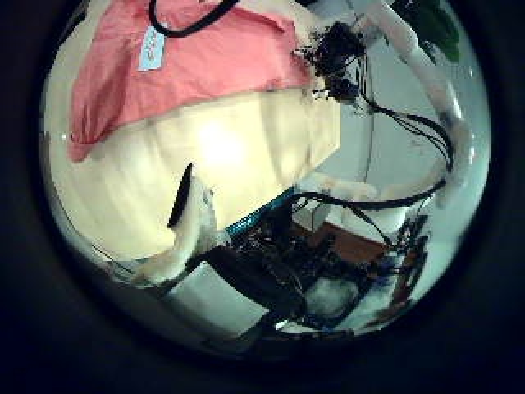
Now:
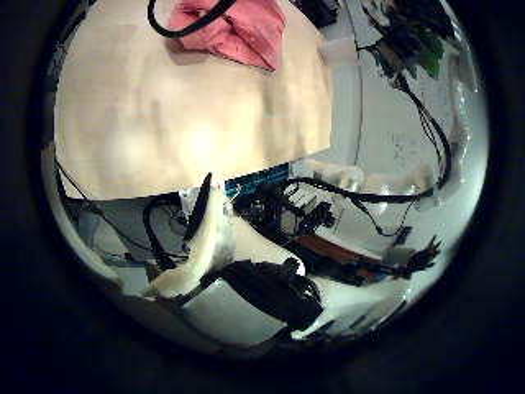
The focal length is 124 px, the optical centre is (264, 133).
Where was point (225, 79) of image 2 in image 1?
[184, 135]
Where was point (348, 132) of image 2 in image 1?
[359, 119]
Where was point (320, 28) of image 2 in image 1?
[308, 5]
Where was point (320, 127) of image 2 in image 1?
[327, 130]
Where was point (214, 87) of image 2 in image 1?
[173, 151]
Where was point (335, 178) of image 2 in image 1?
[345, 198]
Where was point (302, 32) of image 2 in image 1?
[286, 17]
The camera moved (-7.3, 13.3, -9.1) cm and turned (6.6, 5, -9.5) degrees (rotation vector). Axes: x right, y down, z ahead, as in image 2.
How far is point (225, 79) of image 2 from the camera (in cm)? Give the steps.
Match in image 1: (184, 135)
Lens distortion: too large to triangulate
Estimated depth: about 28.5 cm
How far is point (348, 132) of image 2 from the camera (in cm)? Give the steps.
Match in image 1: (359, 119)
Lens distortion: too large to triangulate
Estimated depth: about 108.3 cm
